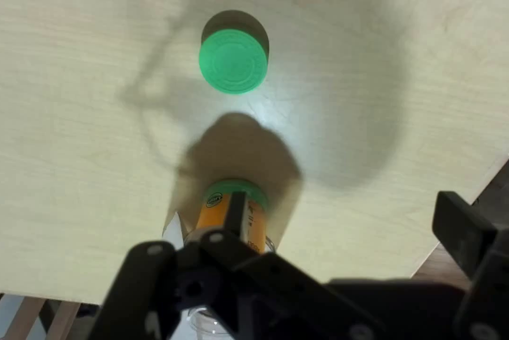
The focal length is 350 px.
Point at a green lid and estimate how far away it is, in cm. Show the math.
Pixel: (233, 58)
Opposite edges: (199, 61), (266, 61)
Size in the image = 266 − 199 = 67 px
Physical size ≈ 6.7 cm
Distance from the camera = focal length × physical size / size in the image = 350 × 6.7 / 67 = 35.0 cm
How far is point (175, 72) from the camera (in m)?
0.373
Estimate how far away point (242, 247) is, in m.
0.110
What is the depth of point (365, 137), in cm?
42.0
